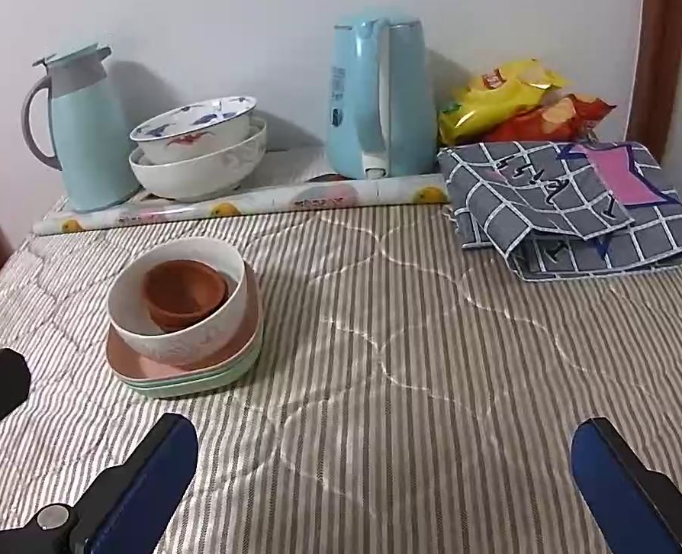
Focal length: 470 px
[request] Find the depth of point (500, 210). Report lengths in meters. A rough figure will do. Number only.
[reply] 0.42
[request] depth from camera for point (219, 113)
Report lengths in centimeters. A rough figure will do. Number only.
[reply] 66
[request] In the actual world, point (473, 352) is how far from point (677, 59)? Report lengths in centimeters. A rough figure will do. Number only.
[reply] 57
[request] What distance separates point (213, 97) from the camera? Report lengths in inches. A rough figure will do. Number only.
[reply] 26
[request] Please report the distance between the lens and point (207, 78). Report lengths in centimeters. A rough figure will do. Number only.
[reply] 65
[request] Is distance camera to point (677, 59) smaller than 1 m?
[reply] Yes.
